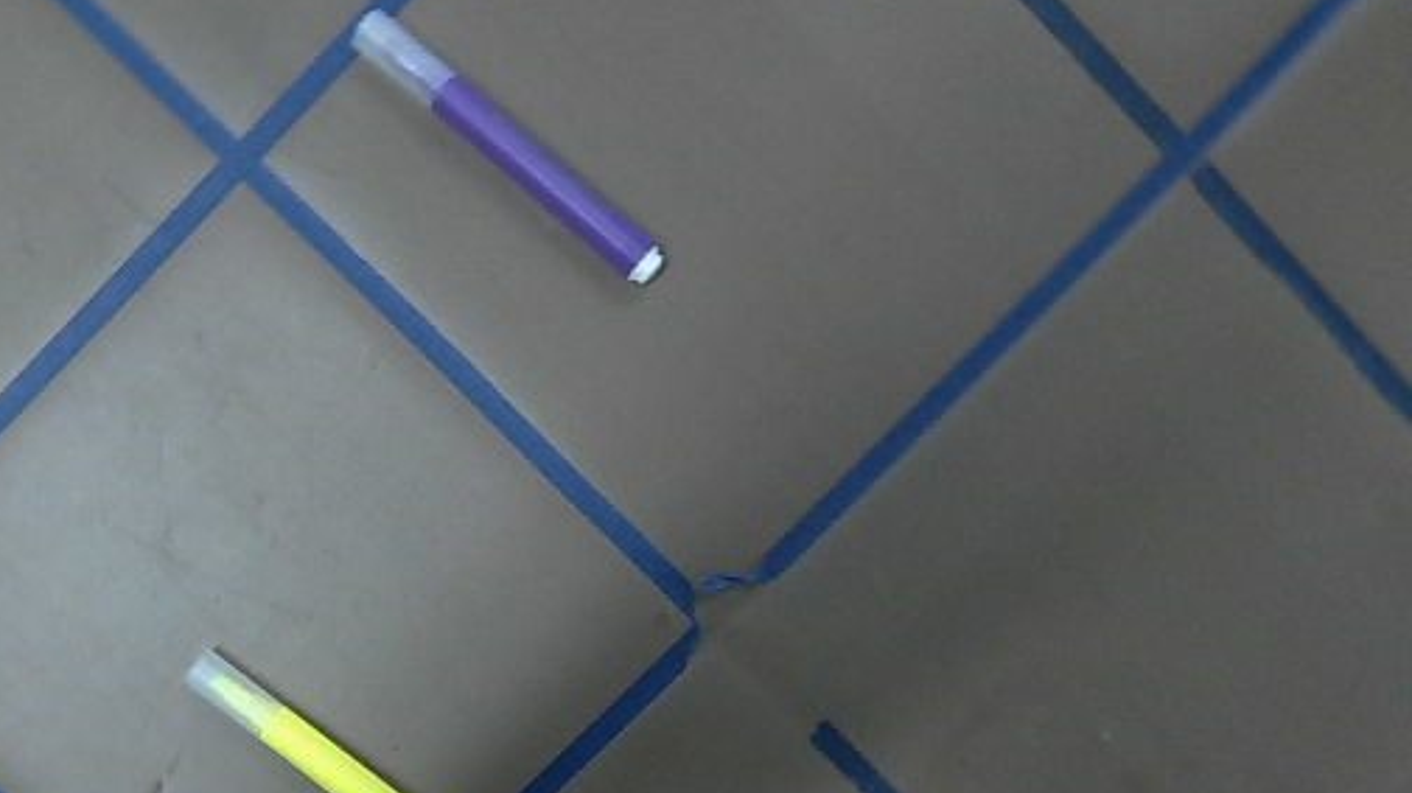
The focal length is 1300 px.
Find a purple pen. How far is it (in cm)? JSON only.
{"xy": [388, 46], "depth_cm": 45.2}
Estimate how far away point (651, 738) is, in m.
0.486
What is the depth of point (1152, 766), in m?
0.489
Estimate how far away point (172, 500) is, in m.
0.475
